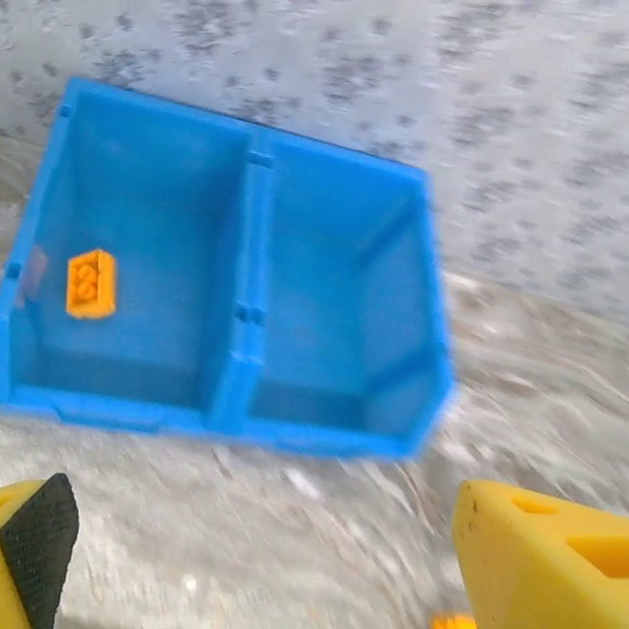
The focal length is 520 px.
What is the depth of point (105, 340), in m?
0.417
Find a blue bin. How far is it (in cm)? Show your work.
Pixel: (248, 281)
Edges: (16, 237), (448, 349)
Size in pixels = sqrt((448 - 16)^2 + (349 - 237)^2) = 446 px
True size: about 30.2 cm
Depth = focal length * true size / size in pixels = 520 * 30.2 / 446 = 35.2 cm
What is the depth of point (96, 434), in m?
0.387
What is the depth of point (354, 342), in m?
0.482
